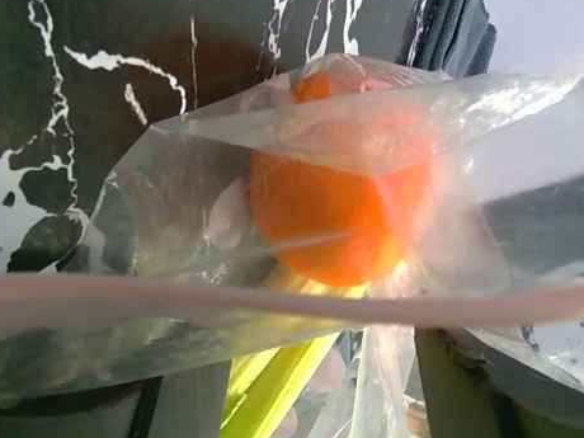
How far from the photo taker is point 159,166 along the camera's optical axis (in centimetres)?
12.0

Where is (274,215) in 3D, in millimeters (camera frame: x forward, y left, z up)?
(141, 5, 1)

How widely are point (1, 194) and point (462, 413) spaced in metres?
0.095

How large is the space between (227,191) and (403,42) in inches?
8.87

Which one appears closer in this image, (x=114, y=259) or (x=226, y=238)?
(x=114, y=259)

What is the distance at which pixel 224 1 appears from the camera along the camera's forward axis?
0.131m

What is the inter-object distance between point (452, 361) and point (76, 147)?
0.294ft

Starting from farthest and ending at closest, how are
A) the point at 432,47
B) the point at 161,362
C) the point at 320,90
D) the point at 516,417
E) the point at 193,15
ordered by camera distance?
1. the point at 432,47
2. the point at 320,90
3. the point at 193,15
4. the point at 161,362
5. the point at 516,417

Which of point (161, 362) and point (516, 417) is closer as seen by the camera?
point (516, 417)

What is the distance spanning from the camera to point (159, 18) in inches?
4.39

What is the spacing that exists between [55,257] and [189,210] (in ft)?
0.109

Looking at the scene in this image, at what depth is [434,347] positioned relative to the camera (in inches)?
4.91

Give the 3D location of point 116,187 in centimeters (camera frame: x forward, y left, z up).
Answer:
(11.2, 3.8, 0.7)

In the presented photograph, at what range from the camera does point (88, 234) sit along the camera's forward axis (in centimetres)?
11.1

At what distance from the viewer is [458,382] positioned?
100 mm

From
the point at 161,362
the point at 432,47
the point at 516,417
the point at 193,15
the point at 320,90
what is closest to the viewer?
the point at 516,417

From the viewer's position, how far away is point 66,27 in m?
0.091

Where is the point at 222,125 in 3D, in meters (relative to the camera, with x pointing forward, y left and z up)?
(0.135, 0.018, 0.025)

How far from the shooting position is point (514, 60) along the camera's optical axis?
60.6cm

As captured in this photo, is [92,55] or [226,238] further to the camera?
[226,238]

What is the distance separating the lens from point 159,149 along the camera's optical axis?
120mm

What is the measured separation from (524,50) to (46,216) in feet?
2.069
